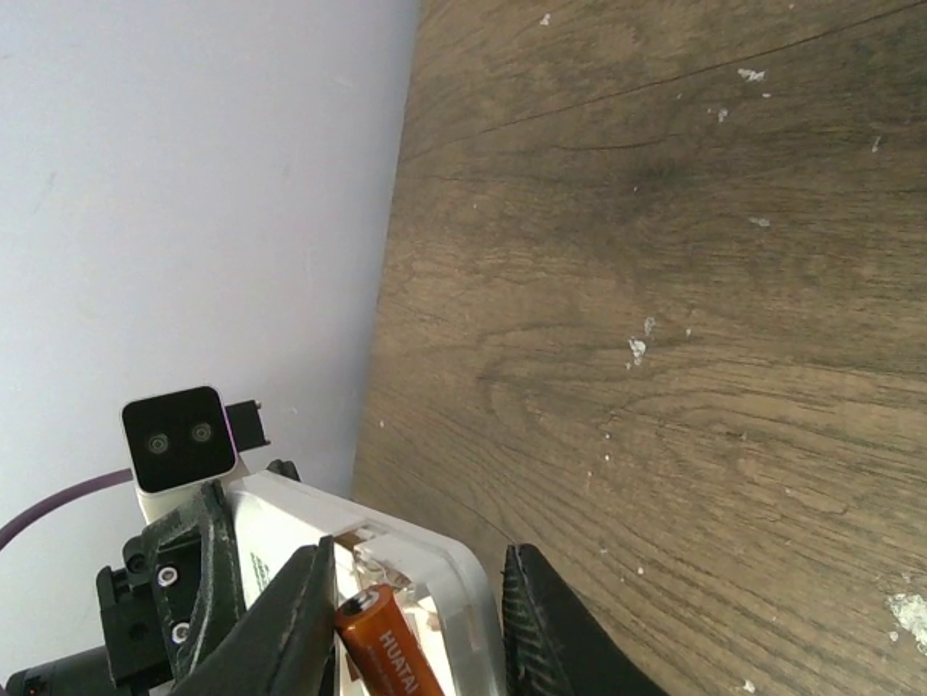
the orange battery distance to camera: 3.2 inches
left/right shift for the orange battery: 0.3 inches to the left
